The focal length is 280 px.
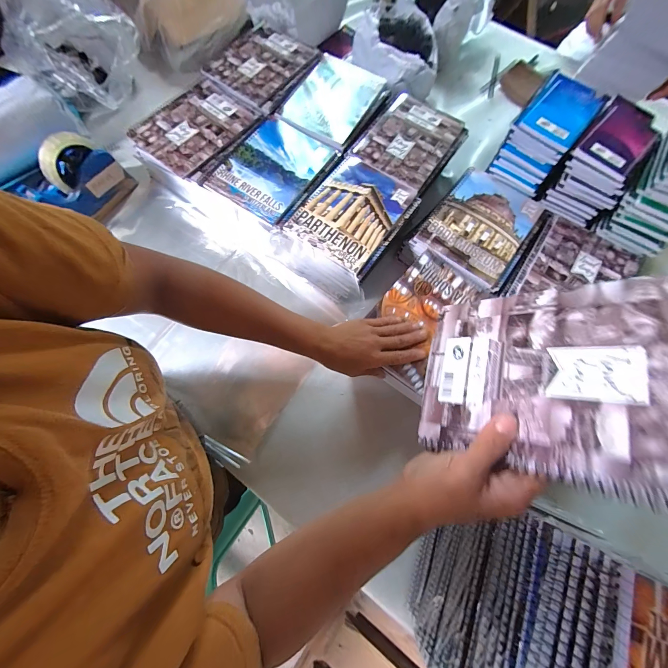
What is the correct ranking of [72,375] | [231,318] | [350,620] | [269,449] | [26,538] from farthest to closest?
1. [350,620]
2. [269,449]
3. [231,318]
4. [72,375]
5. [26,538]

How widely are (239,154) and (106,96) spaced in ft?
1.080

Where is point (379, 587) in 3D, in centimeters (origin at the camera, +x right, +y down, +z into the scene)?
(6.5, 36.5, 40.6)

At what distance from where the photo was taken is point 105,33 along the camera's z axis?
0.537 meters

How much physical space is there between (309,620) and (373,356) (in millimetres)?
264

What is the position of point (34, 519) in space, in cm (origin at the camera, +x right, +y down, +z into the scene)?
(-15.0, 9.3, 14.1)

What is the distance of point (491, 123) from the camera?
67.0cm

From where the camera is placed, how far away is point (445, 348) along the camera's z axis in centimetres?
28.4

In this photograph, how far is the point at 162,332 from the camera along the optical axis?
493mm

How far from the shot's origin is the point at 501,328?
25.2 cm

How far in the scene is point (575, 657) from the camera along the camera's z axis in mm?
170

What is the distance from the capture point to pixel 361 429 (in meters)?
0.465

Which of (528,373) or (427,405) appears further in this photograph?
(427,405)

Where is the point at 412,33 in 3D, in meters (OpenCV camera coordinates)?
(0.167, -0.636, 0.598)

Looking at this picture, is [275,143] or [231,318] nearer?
[231,318]

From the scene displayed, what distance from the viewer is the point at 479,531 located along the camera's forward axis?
29.1 cm

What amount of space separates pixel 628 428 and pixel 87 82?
936 millimetres

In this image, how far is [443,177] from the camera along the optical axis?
618mm

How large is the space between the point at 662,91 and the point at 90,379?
99.8cm

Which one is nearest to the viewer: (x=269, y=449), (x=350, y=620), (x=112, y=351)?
(x=112, y=351)

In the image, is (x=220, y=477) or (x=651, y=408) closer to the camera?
(x=651, y=408)

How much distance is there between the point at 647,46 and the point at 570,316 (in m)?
0.694

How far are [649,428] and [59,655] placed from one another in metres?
0.332
